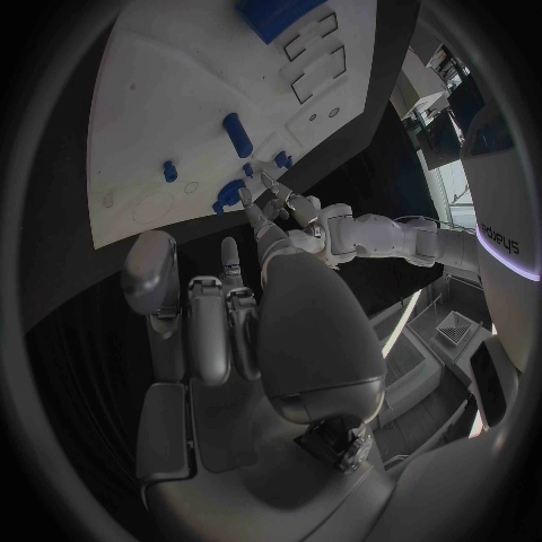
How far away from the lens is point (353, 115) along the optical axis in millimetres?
237

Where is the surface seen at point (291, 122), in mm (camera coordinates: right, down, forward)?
(36, -176, 184)

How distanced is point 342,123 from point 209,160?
29.3cm

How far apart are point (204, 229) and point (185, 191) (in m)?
0.201

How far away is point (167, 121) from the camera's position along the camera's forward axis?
8.1cm

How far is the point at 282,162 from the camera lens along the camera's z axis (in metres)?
0.250

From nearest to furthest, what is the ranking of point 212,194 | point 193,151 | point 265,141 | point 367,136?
point 193,151 < point 265,141 < point 212,194 < point 367,136

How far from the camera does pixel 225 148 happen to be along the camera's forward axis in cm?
15.8

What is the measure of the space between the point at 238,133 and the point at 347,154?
576mm

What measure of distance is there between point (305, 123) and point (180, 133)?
0.635 feet

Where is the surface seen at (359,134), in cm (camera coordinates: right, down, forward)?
(29.7, -35.0, 36.3)

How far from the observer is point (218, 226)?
43.7 cm

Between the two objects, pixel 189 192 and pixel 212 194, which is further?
pixel 212 194

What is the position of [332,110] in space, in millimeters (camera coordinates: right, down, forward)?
(109, -217, 188)

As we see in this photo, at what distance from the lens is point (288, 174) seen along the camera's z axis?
1.288ft

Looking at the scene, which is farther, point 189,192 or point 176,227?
point 176,227

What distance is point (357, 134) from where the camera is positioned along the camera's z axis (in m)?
0.355

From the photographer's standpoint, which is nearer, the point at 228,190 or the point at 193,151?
the point at 193,151

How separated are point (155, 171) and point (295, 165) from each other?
0.336m

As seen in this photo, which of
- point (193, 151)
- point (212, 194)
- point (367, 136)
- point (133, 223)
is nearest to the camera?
point (193, 151)

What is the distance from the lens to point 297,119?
0.179 m

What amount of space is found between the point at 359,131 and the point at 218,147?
17.63 inches

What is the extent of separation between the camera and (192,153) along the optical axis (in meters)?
0.130
